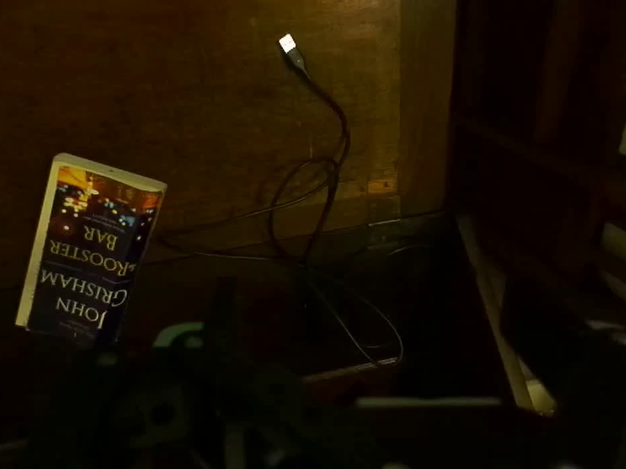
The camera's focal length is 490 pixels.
Is the paperback book more than 1.9in wide, edge to edge? Return a boolean. Answer: true
